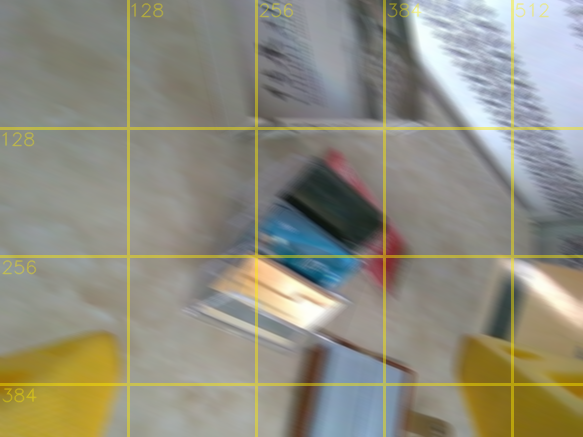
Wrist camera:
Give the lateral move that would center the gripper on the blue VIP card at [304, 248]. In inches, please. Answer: 0.5 inches right
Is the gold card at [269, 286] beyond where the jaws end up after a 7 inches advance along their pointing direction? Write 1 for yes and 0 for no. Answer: 0
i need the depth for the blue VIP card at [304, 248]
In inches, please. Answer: ~10.1 inches
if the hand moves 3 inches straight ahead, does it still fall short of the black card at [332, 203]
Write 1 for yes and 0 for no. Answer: 1
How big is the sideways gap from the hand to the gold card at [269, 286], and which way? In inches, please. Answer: 0.5 inches left
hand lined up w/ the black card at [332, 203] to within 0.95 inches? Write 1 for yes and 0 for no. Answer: 0
